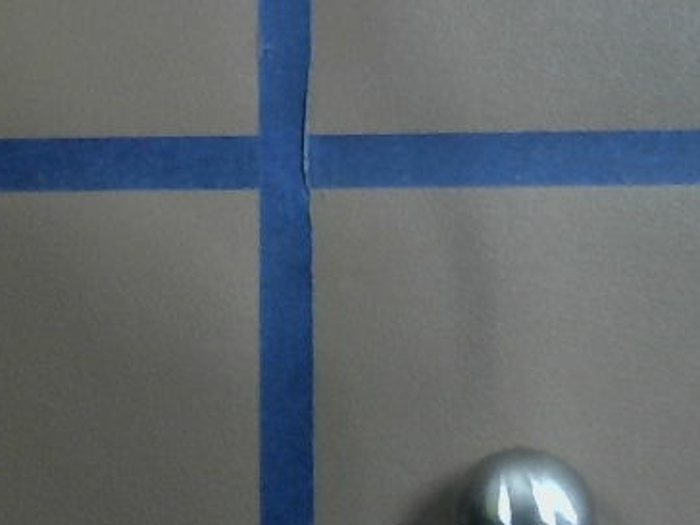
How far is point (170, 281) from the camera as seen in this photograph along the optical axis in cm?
16.7

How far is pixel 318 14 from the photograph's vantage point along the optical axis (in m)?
0.16

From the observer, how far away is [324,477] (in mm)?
164

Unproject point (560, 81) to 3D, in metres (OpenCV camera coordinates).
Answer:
(0.038, -0.032, 0.157)

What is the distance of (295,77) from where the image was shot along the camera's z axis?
0.16m

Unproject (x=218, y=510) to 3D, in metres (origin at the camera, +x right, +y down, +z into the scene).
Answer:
(-0.023, 0.045, 0.167)

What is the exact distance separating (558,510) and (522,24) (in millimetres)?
86

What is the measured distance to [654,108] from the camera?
0.15 metres

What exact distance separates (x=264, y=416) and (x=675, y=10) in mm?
104

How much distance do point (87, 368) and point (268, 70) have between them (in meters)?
0.06

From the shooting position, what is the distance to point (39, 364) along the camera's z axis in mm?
170

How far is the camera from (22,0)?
0.556ft

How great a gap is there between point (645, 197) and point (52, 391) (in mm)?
113

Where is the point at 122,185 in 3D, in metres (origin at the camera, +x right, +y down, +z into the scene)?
(-0.041, -0.014, 0.168)

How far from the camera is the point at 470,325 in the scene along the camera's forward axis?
0.16 m

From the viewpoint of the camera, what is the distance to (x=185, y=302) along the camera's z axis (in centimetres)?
16.7

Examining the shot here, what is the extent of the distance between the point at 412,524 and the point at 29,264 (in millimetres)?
84

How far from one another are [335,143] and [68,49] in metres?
0.05
